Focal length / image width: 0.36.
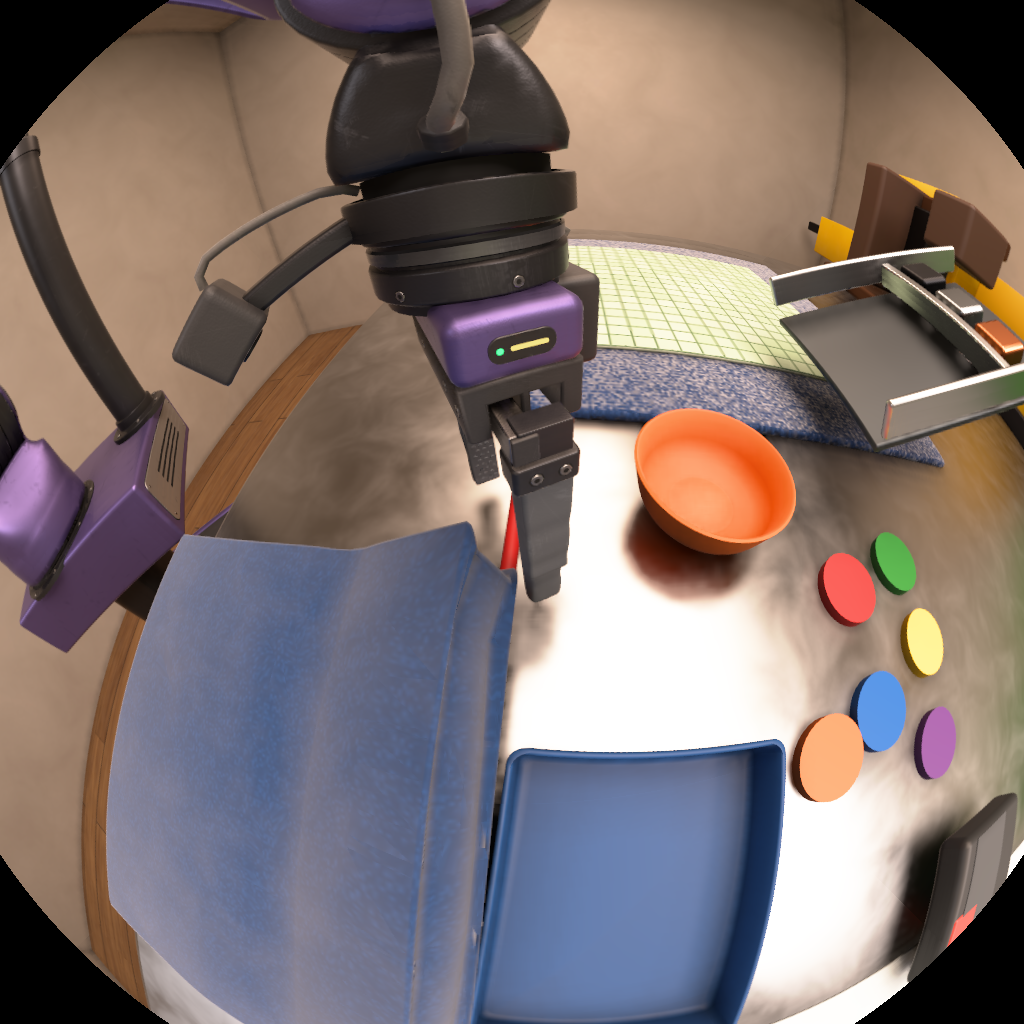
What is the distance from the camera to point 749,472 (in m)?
0.23

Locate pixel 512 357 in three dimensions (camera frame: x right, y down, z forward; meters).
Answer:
(0.000, -0.040, 0.090)

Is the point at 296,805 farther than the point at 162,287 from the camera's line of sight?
No

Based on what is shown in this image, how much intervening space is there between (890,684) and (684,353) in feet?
1.14

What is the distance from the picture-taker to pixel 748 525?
210mm

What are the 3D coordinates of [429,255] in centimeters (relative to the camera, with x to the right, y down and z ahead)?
(-2.0, -6.3, 7.4)

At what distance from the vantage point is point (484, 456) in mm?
229

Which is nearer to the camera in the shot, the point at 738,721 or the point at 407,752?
the point at 407,752

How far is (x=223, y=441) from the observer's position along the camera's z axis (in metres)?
1.73

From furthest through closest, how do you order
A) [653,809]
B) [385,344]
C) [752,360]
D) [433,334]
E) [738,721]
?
1. [385,344]
2. [752,360]
3. [738,721]
4. [653,809]
5. [433,334]

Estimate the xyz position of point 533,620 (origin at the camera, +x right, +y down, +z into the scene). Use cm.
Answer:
(1.2, 6.1, 20.3)

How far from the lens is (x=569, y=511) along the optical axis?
130 mm

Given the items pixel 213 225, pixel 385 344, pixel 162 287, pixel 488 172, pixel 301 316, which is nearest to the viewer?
pixel 488 172

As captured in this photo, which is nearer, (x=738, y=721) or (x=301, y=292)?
(x=738, y=721)

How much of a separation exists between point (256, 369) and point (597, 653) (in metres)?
2.73

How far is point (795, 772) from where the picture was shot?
124 mm

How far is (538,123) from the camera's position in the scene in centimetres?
4.8

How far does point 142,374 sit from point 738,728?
235.2 centimetres

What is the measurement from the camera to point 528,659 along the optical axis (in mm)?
190

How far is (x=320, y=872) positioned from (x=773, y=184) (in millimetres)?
2813

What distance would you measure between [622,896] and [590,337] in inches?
9.85

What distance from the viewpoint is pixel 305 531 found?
254 millimetres

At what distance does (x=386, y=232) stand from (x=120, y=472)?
38.7cm
